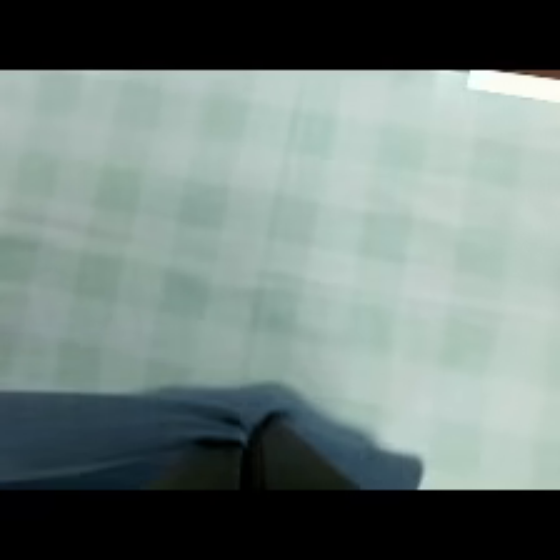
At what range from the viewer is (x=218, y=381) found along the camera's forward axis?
1.571 feet

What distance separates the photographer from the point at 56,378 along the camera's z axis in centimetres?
49.2

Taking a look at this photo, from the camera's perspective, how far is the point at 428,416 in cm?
45.7

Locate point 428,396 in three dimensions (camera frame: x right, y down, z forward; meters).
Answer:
(0.149, 0.068, 0.460)

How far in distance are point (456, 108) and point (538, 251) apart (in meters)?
0.140

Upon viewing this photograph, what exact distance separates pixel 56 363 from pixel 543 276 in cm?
41.1

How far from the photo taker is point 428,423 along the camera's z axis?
0.456m

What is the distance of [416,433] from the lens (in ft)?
1.495

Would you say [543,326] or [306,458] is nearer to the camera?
[306,458]

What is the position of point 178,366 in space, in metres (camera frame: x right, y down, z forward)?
(-0.054, 0.047, 0.484)

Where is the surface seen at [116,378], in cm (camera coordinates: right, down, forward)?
(-10.8, 5.8, 48.7)

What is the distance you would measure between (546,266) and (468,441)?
154mm

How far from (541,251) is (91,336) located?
0.380 m

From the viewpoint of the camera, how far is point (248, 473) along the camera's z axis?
18.8 centimetres

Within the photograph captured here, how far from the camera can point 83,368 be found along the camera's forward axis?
491mm

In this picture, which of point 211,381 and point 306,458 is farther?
point 211,381

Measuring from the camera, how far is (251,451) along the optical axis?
18.1 centimetres

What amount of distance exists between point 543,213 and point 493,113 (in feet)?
0.314

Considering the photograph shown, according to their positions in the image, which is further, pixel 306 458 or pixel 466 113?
pixel 466 113

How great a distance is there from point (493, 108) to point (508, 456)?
288 millimetres

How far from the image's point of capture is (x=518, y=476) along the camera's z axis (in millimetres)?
442
